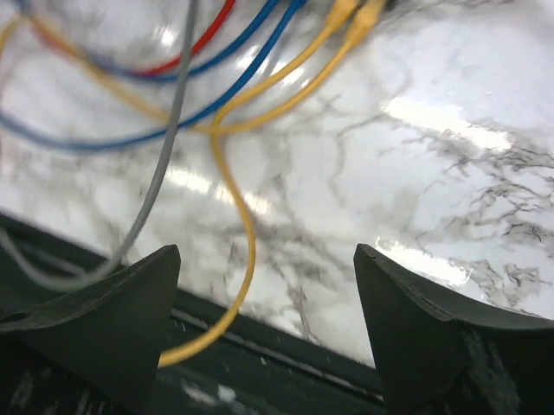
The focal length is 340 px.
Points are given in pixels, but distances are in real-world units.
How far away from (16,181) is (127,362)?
297 mm

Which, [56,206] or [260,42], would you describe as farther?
[56,206]

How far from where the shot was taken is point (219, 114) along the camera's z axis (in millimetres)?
257

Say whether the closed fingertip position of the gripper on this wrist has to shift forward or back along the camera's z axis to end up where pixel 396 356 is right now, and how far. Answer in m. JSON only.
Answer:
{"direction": "back", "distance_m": 0.049}

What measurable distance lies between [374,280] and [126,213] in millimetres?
246

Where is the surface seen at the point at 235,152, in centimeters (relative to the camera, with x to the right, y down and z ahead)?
(-3.6, -4.5, 27.3)

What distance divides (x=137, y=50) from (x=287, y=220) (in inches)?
7.10

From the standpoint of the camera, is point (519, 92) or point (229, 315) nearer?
point (519, 92)

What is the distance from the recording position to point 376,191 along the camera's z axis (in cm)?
26.2

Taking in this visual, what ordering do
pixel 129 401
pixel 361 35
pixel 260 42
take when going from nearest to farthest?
pixel 129 401 < pixel 361 35 < pixel 260 42

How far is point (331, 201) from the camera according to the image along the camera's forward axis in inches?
10.60

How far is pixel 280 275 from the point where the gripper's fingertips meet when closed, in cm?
14.6

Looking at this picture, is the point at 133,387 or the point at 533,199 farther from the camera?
the point at 533,199

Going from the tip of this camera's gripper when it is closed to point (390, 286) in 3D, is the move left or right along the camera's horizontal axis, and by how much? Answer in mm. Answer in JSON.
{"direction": "right", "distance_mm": 40}

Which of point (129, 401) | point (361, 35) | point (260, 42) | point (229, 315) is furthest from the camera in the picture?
point (229, 315)

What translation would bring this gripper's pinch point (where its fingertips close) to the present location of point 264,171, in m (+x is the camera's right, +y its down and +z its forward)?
(-0.006, -0.050, 0.123)

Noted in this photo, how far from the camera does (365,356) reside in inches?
11.58

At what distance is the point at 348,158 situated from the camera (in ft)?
0.85

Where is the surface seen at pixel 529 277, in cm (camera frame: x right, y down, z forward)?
(19.3, 5.3, 25.9)

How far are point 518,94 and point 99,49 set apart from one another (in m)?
0.32

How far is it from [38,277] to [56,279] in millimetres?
16

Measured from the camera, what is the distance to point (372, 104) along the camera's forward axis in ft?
0.82

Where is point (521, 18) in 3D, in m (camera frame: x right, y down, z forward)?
(0.161, -0.127, 0.223)

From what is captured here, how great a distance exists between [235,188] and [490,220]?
198 mm

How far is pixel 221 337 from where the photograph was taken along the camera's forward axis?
1.021 feet

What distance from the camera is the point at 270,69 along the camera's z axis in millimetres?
255

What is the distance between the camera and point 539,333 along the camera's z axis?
0.04 meters
